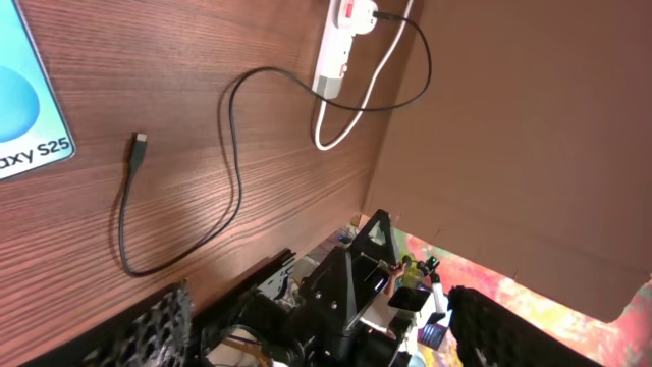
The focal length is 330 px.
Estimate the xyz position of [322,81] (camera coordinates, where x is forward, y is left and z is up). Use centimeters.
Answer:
(50.0, 0.6, 15.7)

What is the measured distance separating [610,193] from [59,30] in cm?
93.3

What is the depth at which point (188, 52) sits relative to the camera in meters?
0.309

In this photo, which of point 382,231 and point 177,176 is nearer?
point 177,176

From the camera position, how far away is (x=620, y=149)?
673 millimetres

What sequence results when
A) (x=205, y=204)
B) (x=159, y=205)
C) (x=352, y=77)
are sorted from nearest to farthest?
(x=159, y=205), (x=205, y=204), (x=352, y=77)

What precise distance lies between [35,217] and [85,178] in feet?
0.143

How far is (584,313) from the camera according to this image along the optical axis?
792mm

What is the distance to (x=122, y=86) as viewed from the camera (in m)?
0.269

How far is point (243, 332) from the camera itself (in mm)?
559

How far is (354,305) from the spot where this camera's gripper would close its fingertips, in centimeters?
27.5

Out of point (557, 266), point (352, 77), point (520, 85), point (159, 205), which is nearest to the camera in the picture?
point (159, 205)

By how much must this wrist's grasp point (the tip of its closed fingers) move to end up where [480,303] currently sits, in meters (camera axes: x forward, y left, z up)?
(-0.011, -0.040, 0.003)

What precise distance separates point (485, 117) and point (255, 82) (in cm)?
60.2

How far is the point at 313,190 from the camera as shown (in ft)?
2.159

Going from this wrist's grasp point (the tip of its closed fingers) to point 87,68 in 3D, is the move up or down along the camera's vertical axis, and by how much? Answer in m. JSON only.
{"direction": "up", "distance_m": 0.120}

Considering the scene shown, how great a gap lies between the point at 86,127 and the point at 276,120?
244 mm

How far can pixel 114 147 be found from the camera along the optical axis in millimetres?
284

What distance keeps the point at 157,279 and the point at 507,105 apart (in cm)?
77.4

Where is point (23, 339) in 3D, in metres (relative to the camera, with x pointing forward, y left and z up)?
(0.282, 0.261, -0.134)

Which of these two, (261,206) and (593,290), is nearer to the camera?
(261,206)

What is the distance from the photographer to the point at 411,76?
0.845 meters

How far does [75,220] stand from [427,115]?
0.768 metres

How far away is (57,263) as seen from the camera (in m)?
0.281

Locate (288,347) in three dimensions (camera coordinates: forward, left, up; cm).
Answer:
(46.6, 5.4, -23.0)

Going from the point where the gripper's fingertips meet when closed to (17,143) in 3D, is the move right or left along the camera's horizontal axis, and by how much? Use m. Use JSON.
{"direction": "left", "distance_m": 0.206}

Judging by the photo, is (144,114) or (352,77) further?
(352,77)
